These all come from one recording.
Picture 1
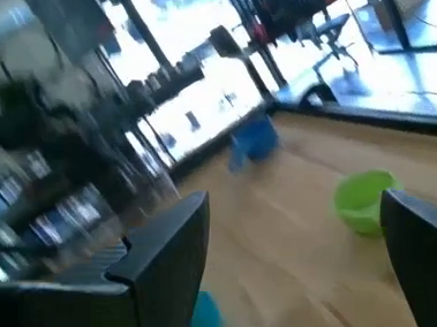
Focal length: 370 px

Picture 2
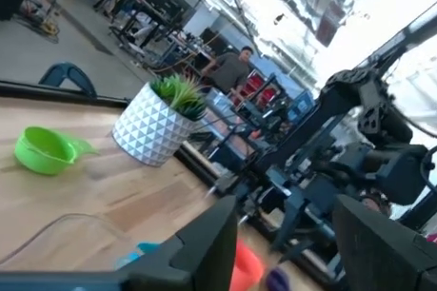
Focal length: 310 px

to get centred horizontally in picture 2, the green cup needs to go right.
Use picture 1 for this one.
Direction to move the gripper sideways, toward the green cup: right.
